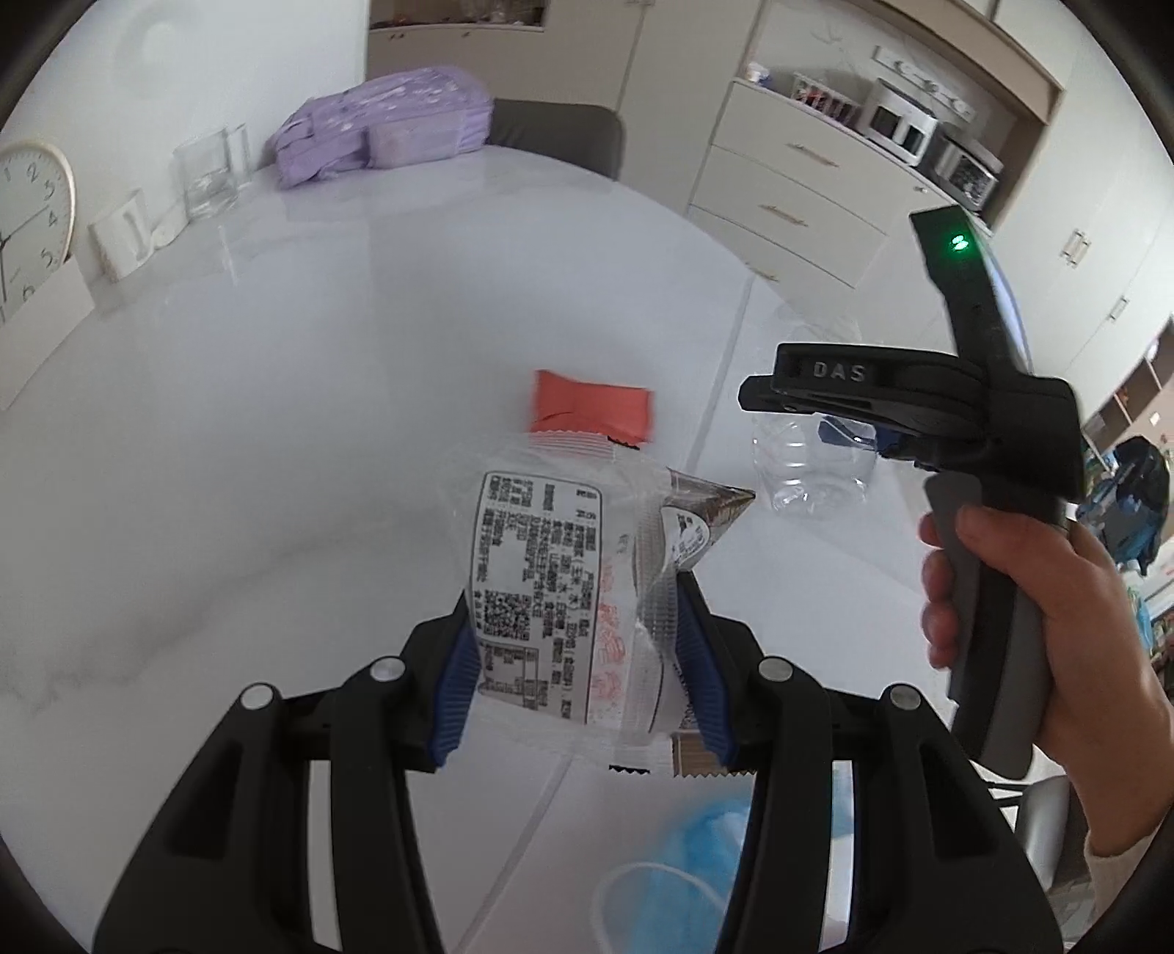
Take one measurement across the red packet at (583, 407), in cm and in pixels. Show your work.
Actual size ≈ 7.9 cm
Endpoints: (533, 400), (653, 418)
Size in pixels = √((653 - 533)² + (418 - 400)²) = 121 px
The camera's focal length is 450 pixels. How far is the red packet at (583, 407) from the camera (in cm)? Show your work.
Depth = focal length × actual size / size in pixels = 450 × 7.9 / 121 = 29.4 cm
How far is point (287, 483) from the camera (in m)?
0.229
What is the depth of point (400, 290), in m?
0.338
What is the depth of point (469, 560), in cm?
8.8
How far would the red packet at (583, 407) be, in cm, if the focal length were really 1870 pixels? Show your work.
Depth = focal length × actual size / size in pixels = 1870 × 7.9 / 121 = 122.1 cm
